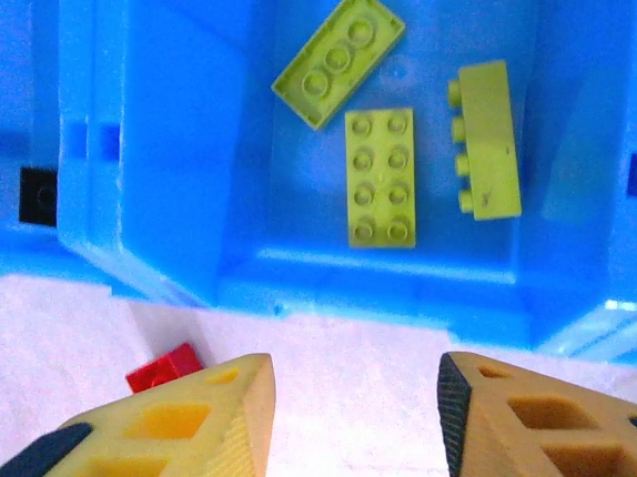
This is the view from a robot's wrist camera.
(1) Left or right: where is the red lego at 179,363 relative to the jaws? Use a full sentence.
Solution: Measured against the claw, the red lego at 179,363 lies left.
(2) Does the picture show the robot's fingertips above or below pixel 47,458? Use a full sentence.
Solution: The robot's fingertips appear above pixel 47,458 in the picture.
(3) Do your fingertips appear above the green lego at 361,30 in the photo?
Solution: No.
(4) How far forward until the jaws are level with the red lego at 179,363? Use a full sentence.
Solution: The approach-axis offset between the TCP and the red lego at 179,363 is 106 millimetres.
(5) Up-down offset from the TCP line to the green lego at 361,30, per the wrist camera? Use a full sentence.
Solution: The up/down offset of the green lego at 361,30 from the tool axis, in the gripper's own frame, is 58 millimetres up.
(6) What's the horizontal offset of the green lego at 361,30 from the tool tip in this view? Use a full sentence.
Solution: The lateral shift required before the jaws line up with the green lego at 361,30 is 3 millimetres right.
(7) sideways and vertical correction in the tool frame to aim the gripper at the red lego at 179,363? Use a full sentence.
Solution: In the gripper's frame, pointing the fingers straight at the red lego at 179,363 calls for a shift of 94 millimetres left and 104 millimetres down.
